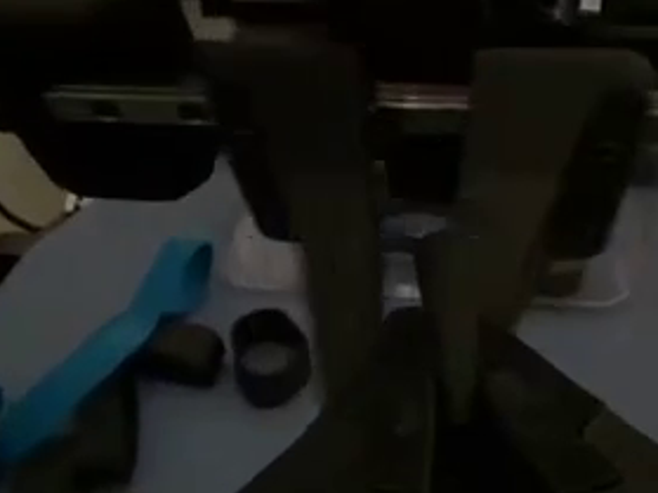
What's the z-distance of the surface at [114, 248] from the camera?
46cm
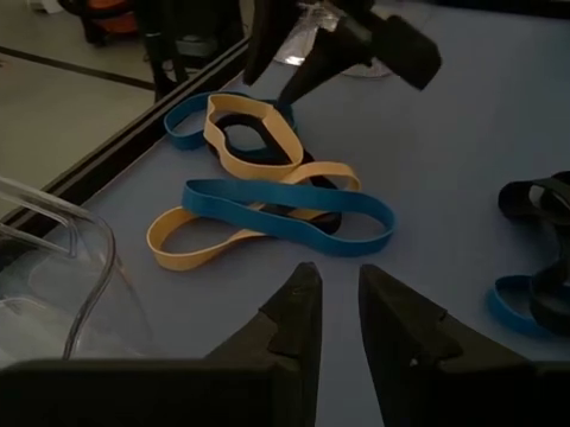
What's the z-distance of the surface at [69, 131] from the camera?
197cm
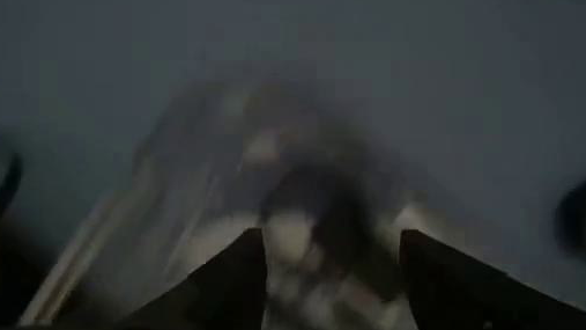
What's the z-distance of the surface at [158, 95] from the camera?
21cm
